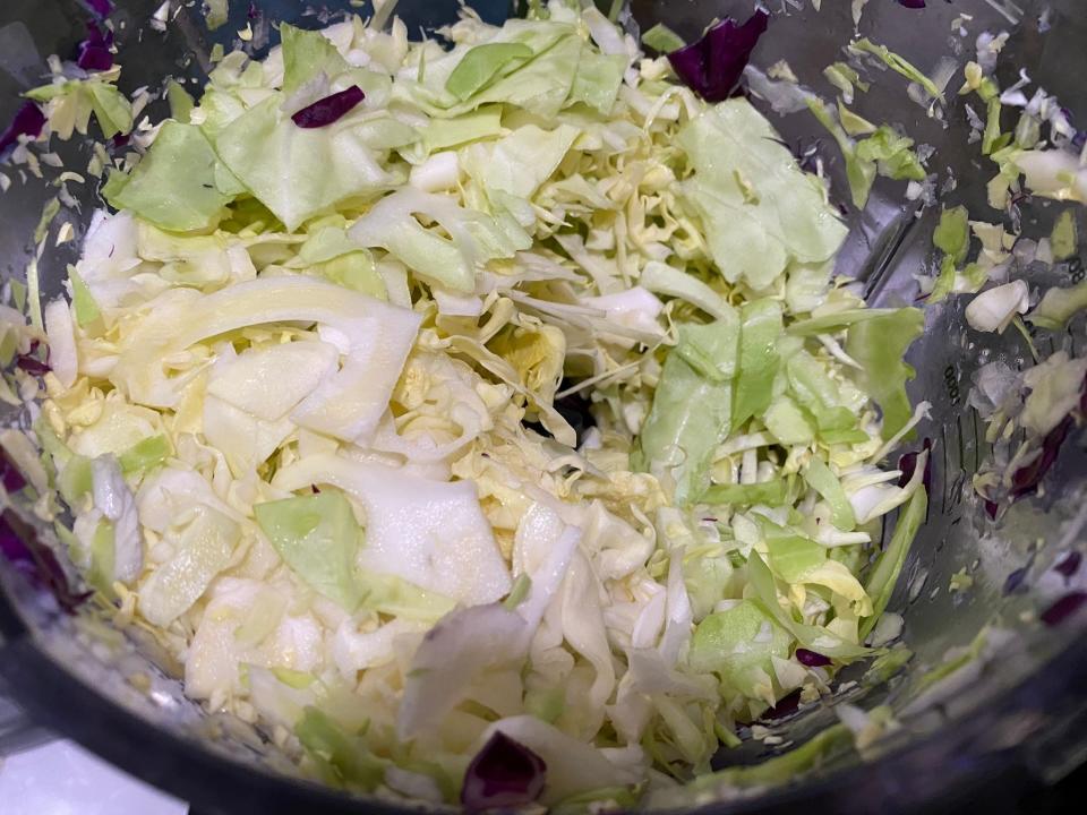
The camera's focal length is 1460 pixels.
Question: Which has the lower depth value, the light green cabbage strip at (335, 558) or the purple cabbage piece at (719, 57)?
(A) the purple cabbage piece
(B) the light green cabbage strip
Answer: (B) the light green cabbage strip

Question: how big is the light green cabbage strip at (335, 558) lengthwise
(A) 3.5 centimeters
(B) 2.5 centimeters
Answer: (A) 3.5 centimeters

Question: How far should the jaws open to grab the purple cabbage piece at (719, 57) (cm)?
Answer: 1.3 centimeters

